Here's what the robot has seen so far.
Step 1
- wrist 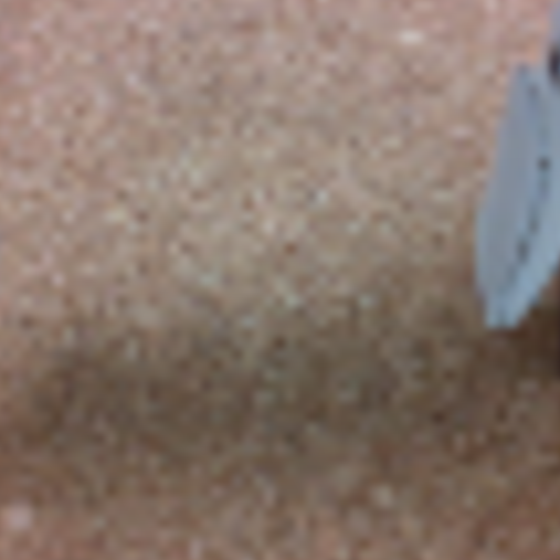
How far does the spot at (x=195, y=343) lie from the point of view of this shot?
Its depth is about 210 millimeters.
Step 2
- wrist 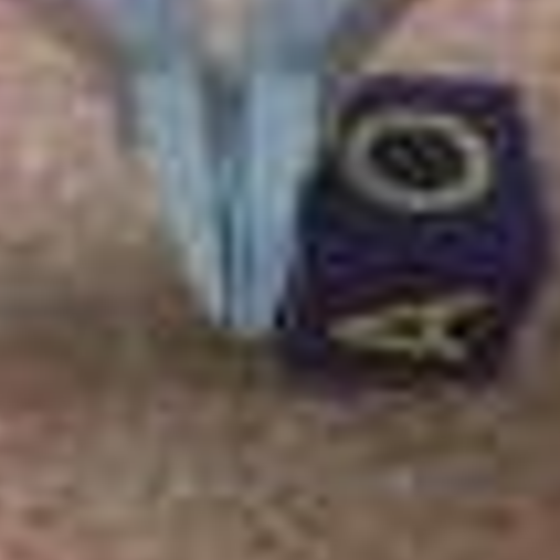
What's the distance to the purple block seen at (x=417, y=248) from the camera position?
Maybe 167 millimeters.
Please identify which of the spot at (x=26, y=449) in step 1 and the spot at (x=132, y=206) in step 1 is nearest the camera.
Closer: the spot at (x=26, y=449) in step 1
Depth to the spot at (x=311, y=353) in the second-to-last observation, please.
Close to 205 millimeters.
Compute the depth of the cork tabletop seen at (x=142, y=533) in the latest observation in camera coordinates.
It's roughly 168 millimeters from the lens.
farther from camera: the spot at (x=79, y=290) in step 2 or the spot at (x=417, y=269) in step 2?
The spot at (x=79, y=290) in step 2 is the farther one.
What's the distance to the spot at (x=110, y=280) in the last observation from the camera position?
Around 195 millimeters.
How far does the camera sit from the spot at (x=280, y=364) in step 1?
Around 204 millimeters.
